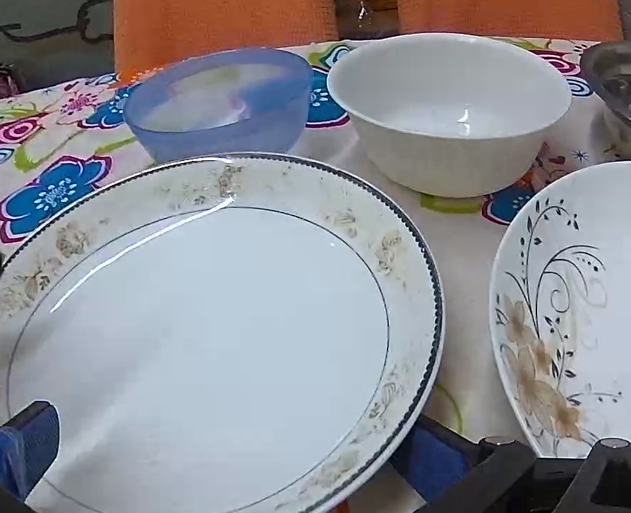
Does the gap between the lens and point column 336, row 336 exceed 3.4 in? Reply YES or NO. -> YES
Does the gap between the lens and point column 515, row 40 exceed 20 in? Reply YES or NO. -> NO
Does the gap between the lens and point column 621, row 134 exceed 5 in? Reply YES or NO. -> YES
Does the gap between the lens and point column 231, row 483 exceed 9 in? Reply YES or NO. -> NO
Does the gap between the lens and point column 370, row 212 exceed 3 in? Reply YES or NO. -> YES
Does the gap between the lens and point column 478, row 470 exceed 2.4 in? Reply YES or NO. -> YES
